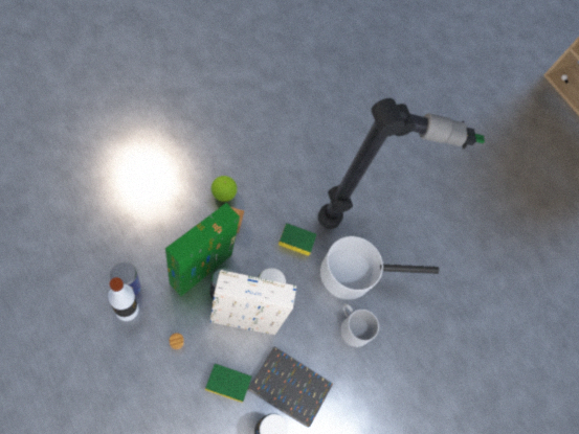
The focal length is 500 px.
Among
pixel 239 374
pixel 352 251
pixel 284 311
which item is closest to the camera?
pixel 284 311

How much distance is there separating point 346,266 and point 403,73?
86.1 centimetres

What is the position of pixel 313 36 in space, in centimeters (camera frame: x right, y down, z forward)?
(9.4, -69.8, 196.0)

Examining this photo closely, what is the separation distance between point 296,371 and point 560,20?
2.024 m

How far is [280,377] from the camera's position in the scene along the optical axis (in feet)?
4.443

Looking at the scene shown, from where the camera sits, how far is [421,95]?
192.8 cm

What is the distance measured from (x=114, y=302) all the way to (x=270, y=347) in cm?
43.8

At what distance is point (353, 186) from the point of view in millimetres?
1391

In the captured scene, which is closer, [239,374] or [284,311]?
[284,311]

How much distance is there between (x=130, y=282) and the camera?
51.19 inches

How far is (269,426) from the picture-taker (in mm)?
1220

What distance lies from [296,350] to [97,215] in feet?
2.284

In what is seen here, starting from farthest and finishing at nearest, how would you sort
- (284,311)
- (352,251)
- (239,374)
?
(352,251) > (239,374) > (284,311)

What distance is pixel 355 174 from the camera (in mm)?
1335

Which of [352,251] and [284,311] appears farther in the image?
[352,251]

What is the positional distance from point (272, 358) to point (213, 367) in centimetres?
16.2

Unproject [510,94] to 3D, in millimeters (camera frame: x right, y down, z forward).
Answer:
(893, -495, 2020)

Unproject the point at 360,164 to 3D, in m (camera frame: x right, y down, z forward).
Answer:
(0.183, -0.134, 1.293)

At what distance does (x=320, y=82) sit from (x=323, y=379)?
1.064 m

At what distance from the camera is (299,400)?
1.337 metres

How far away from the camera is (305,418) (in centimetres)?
131.8

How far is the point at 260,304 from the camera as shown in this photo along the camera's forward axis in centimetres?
119.5
